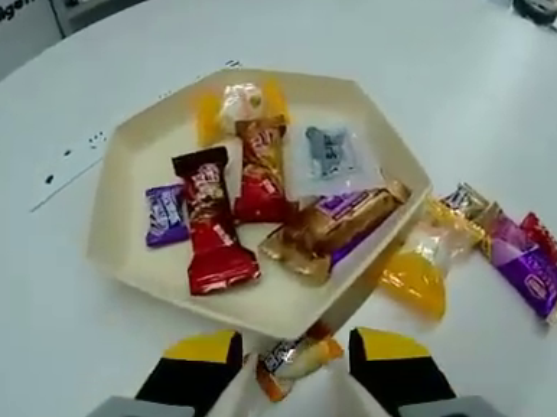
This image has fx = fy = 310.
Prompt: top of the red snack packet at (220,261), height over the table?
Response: It reaches 20 mm.

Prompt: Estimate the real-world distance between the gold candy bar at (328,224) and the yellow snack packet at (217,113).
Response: That's roughly 127 mm.

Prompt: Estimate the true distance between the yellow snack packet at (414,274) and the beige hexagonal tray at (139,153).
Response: Close to 207 mm.

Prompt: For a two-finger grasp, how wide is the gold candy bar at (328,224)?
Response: I'd say 24 mm.

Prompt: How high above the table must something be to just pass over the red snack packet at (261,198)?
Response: Its top is 20 mm up.

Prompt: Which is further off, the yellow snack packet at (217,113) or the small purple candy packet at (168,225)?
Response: The farther one is the yellow snack packet.

